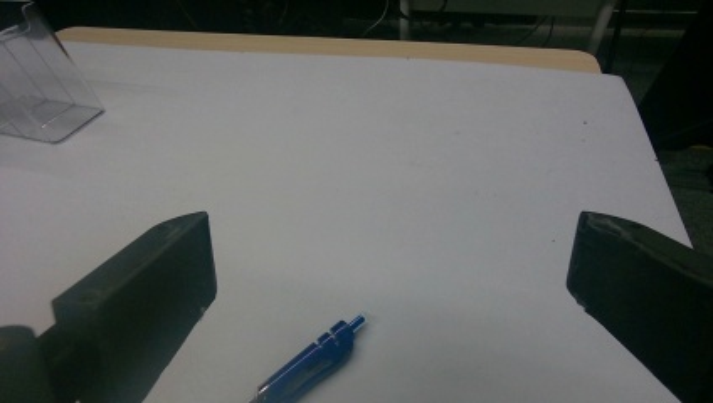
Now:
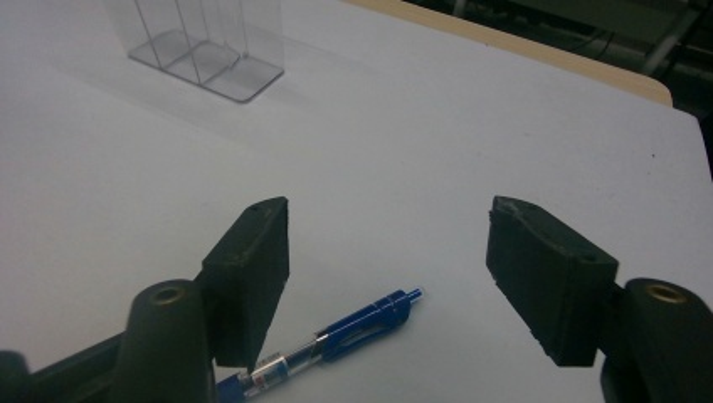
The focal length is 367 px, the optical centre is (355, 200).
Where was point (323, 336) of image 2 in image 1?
[263, 388]
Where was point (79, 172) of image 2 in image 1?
[15, 277]
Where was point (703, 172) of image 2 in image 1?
[636, 126]
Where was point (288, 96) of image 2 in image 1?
[219, 153]
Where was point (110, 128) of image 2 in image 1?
[46, 226]
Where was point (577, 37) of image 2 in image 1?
[523, 28]
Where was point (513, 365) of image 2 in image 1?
[472, 371]
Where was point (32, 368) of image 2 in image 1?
out of view
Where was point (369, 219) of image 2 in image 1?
[308, 254]
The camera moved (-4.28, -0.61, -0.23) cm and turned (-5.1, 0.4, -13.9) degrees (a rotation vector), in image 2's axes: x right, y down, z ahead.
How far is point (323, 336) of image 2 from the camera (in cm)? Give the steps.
Same point in image 1: (263, 388)
Lens distortion: small
With the camera's turn undone = (263, 388) rotated by (5.1, -0.4, 13.9) degrees = (227, 323)
Parallax in x = 227 − 323 = -96 px
Pixels from centre = 227 − 355 = -128 px
Depth = (focal length × move right − pixels from centre × move ahead) / parallax = (367 × (-4.28) − (-128) × (-0.23)) / (-96) = (-1570.76 − 29.44) / (-96) = -1600.2 / (-96) = 16.7 cm
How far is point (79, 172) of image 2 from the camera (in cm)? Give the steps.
Same point in image 1: (15, 277)
Lens distortion: small
With the camera's turn undone = (15, 277) rotated by (5.1, -0.4, 13.9) degrees = (7, 160)
Parallax in x = 7 − 79 = -72 px
Pixels from centre = 7 − 355 = -348 px
Depth = (focal length × move right − pixels from centre × move ahead) / parallax = (367 × (-4.28) − (-348) × (-0.23)) / (-72) = (-1570.76 − 80.04) / (-72) = -1650.8 / (-72) = 22.9 cm
